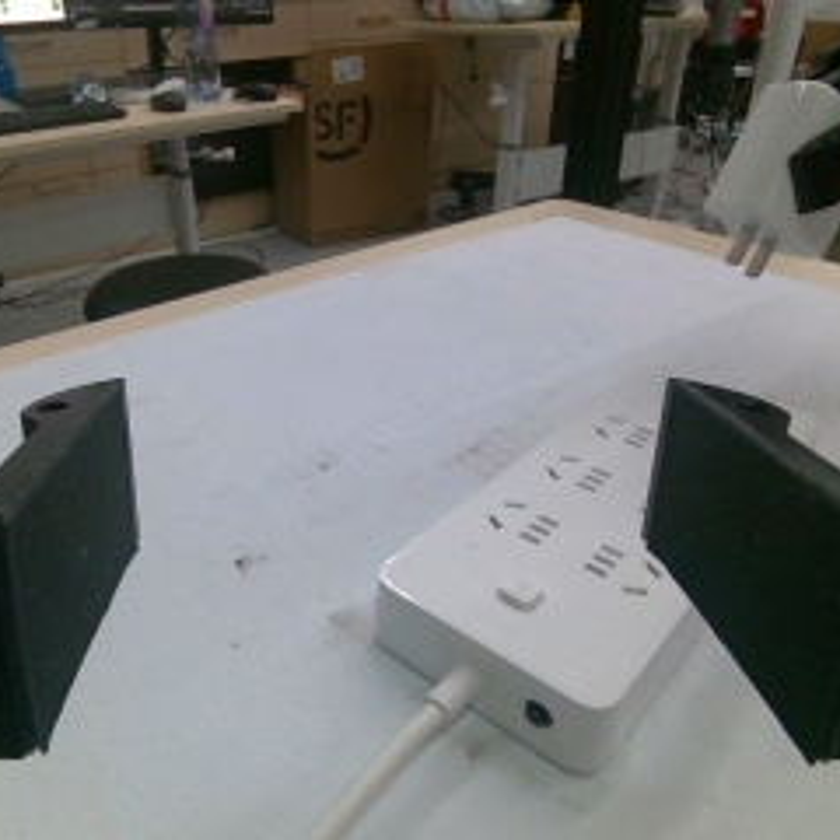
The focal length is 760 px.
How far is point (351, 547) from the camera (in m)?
0.317
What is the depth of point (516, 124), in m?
2.272
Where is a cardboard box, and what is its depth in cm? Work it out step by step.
Location: (355, 145)
Endpoints: (274, 143), (428, 143)
Apparent size = 428 - 274 = 154 px
Actual size: about 58.1 cm
Distance from the camera = focal length * actual size / apparent size = 760 * 58.1 / 154 = 286.7 cm
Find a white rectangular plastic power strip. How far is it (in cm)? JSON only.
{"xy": [530, 593], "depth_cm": 24.6}
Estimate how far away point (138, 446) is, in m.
0.390
